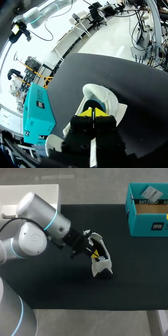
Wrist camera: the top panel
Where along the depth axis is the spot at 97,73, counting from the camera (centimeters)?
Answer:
Its depth is about 29.1 centimeters.
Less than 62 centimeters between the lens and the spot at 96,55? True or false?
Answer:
true
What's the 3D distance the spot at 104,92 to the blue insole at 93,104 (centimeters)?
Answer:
roughly 3.1 centimeters
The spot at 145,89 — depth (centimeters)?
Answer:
Close to 14.9 centimeters.
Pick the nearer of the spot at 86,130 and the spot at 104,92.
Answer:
Looks like the spot at 86,130.
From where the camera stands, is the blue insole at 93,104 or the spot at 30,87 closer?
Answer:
The blue insole at 93,104 is closer.
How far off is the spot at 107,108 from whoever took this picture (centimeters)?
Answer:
Roughly 11.9 centimeters from the viewpoint.
